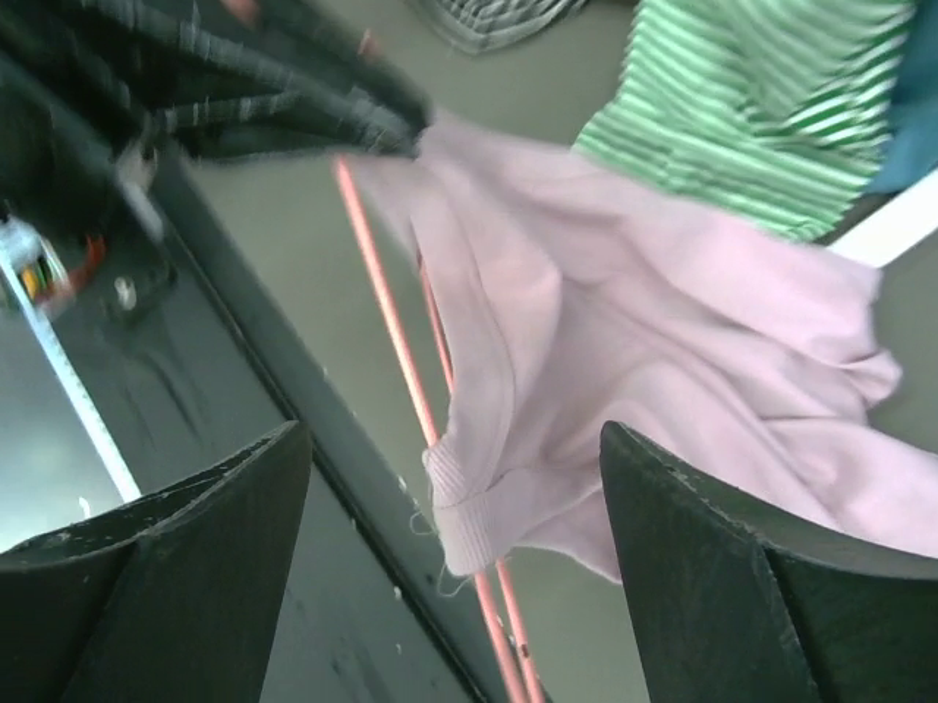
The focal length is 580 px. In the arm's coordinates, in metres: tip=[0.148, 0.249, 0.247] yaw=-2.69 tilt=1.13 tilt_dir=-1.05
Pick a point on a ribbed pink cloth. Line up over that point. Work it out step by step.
Ribbed pink cloth: pixel (601, 299)
Going straight down, the gripper lands at: (473, 450)
Gap right in the image ≈ 0.064 m
Gap up in the image ≈ 0.110 m
Image right, in the arm's axes = (cos(yaw), sin(yaw)) = (cos(-2.69), sin(-2.69)) = (-0.900, -0.436)
Image up, in the arm's axes = (-sin(yaw), cos(yaw)) = (0.436, -0.900)
Move = gap right × image right + gap up × image up = 0.064 × (-0.900, -0.436) + 0.110 × (0.436, -0.900) = (-0.010, -0.127) m
New position = tip + move = (0.148, 0.249) + (-0.010, -0.127) = (0.138, 0.122) m
Distance to move = √((-0.010)² + (-0.127)²) = 0.127 m
Lined up before moving (within 0.02 m)? 0.127 ≥ 0.02, so no
